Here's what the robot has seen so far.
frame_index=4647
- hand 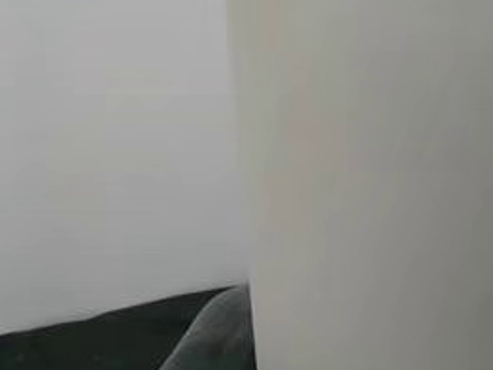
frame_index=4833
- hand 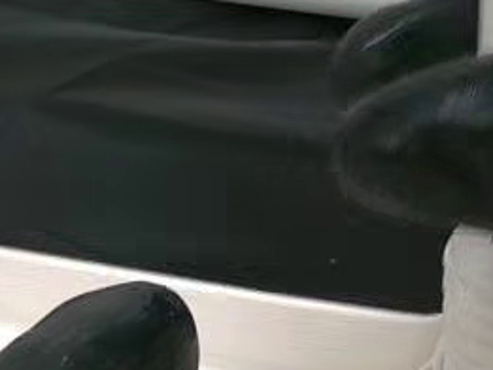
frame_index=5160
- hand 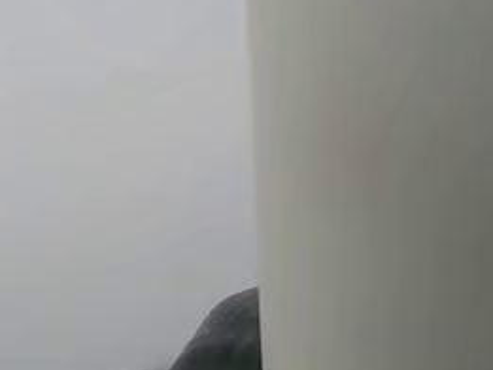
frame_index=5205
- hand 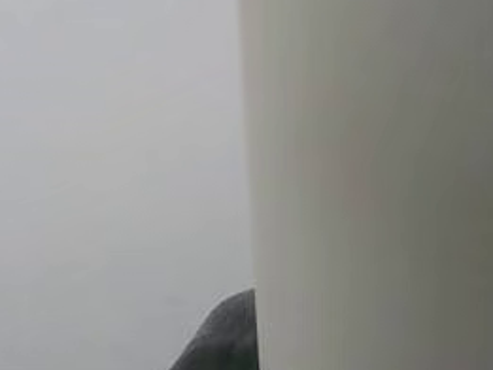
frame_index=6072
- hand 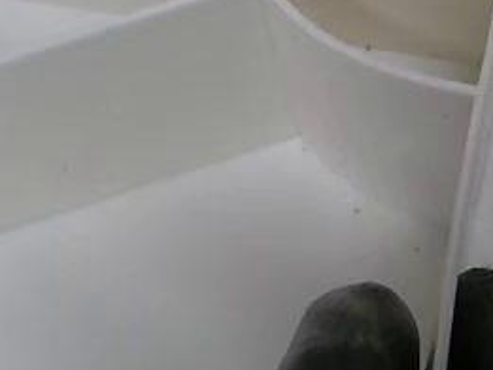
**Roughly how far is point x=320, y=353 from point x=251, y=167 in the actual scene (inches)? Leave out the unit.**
2.6

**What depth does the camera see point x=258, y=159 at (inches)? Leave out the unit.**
5.3

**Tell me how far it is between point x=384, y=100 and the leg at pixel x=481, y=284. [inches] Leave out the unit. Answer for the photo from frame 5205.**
0.6

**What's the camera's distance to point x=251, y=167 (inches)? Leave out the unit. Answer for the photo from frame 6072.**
5.3

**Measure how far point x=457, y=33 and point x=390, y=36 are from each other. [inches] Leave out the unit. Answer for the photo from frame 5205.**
0.2

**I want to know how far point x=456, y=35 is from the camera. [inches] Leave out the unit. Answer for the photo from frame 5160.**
2.0

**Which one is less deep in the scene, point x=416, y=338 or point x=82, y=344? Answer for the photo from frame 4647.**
point x=416, y=338

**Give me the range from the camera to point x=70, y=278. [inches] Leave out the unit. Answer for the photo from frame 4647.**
19.4

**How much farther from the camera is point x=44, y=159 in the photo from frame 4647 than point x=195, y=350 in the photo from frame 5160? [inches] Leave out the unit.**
15.4

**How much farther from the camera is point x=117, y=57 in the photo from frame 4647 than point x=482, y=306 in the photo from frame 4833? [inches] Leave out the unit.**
12.4

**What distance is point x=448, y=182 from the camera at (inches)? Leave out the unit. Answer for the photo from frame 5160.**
2.1

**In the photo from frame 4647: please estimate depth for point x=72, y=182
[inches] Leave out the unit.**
18.7

